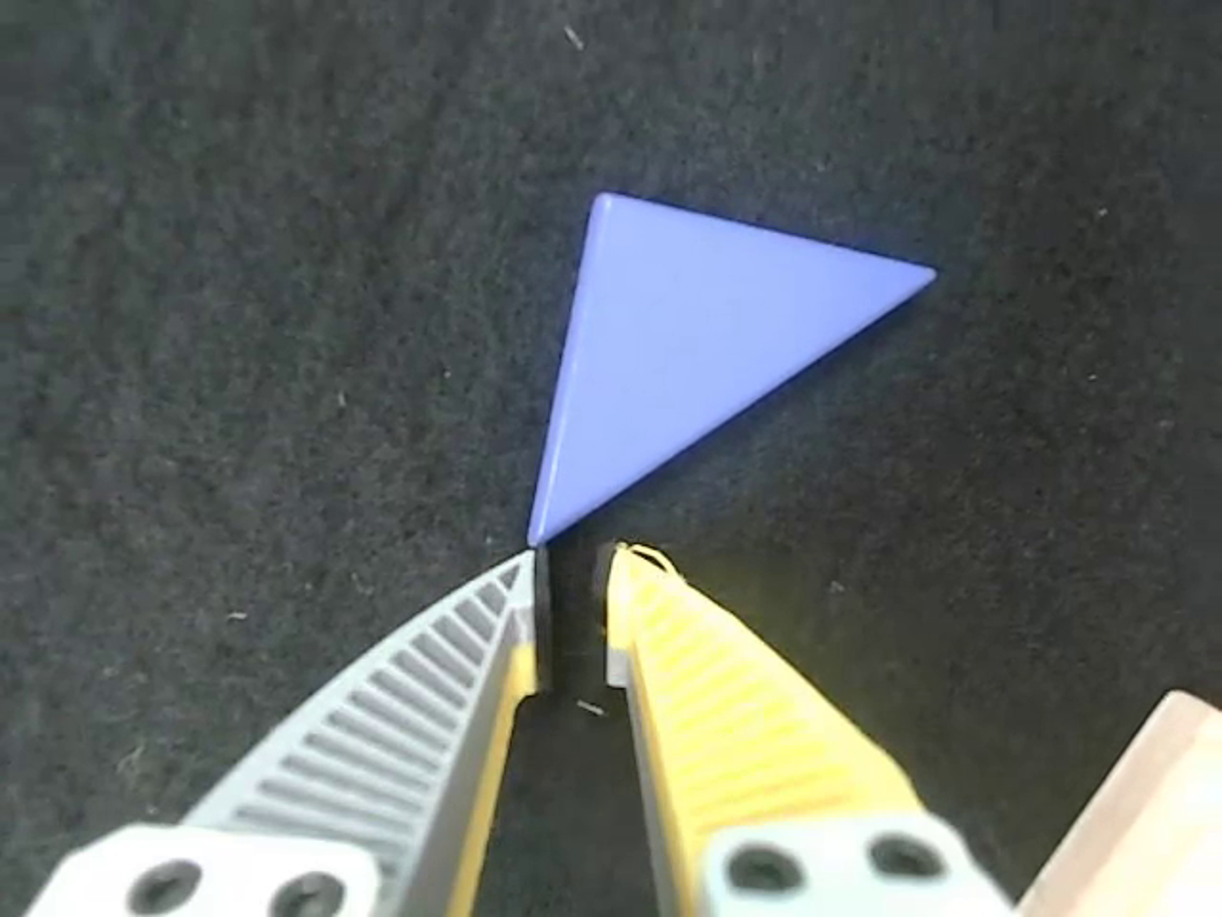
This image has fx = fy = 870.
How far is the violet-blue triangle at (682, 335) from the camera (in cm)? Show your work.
True size ≈ 3.5 cm
Opposite edges: (593, 202), (735, 413)
Size in the image = √((735 − 593)² + (413 − 202)²) = 254 px
Depth = focal length × true size ÷ size in the image = 870 × 3.5 ÷ 254 = 12.0 cm
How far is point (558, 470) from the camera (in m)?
0.122
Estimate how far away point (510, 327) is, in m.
0.123
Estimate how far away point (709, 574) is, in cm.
13.0
